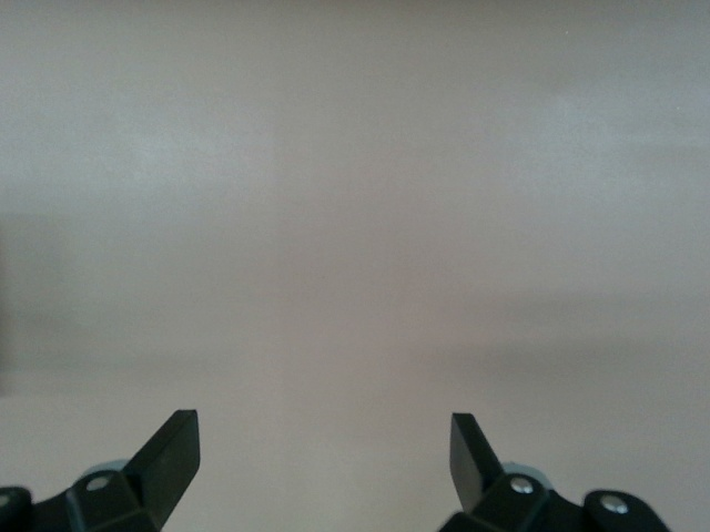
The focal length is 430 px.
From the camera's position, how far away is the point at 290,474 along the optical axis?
2.043 feet

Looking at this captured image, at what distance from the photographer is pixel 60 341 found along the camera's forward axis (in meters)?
0.596

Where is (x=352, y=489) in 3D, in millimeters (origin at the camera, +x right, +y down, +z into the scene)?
(-8, 325, 625)

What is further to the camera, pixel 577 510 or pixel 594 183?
pixel 594 183

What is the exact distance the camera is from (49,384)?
23.79 inches

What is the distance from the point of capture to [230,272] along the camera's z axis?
58.2 centimetres

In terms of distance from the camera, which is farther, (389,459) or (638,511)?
(389,459)

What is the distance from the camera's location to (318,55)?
0.543 m

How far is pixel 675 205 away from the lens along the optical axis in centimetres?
56.7

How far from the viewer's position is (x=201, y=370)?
60.2 cm

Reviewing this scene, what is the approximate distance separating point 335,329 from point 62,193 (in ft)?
1.339

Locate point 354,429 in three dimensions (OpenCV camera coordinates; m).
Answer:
(-0.005, 0.232, 0.614)

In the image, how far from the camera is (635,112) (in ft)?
1.804

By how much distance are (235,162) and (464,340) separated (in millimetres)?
391

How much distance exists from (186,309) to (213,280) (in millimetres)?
56

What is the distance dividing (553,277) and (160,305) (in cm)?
54.0

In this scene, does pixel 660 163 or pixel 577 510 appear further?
pixel 660 163

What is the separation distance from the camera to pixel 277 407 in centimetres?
60.9

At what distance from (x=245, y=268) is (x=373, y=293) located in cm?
17.6

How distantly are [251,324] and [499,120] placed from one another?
42.8 cm

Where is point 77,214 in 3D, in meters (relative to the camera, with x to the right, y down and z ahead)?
(-0.377, -0.072, 0.571)
